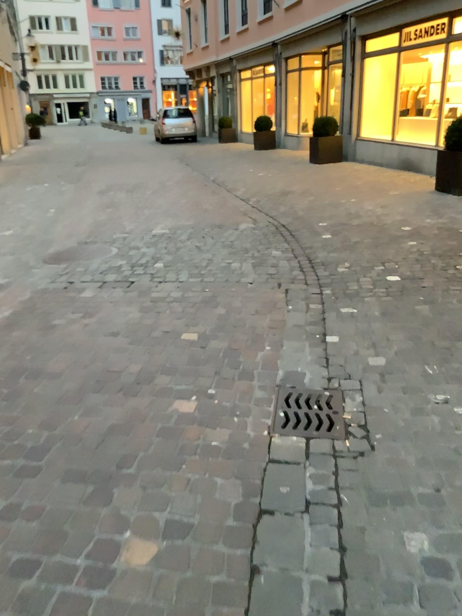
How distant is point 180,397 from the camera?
2.49 m

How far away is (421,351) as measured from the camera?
288 centimetres

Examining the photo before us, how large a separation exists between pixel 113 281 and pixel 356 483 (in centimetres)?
284

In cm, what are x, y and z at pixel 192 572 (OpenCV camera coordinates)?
(-11, 81, 152)

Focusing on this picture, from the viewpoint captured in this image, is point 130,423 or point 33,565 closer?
point 33,565

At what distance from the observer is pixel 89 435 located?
2184mm

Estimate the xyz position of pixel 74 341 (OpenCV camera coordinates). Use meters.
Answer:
(-0.94, 0.24, 3.09)

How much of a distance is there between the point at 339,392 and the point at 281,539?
3.29 feet

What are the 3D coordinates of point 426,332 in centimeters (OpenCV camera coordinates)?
(119, 19, 311)

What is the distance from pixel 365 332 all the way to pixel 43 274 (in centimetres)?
284

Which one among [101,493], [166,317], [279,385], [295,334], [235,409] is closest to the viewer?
[101,493]

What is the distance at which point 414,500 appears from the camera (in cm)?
178

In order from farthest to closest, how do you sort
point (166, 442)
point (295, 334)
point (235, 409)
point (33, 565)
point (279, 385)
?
point (295, 334) > point (279, 385) > point (235, 409) > point (166, 442) > point (33, 565)

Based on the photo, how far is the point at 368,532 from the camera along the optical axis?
65.6 inches

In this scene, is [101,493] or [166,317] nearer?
[101,493]

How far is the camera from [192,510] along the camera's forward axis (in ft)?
5.79

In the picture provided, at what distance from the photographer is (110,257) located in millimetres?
4867

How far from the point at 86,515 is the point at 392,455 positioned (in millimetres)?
1173

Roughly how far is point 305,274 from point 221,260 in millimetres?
854

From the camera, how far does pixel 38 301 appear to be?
384cm

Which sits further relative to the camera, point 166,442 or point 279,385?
point 279,385

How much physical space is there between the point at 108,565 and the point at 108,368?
1.33 m

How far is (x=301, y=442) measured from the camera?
2.15 metres
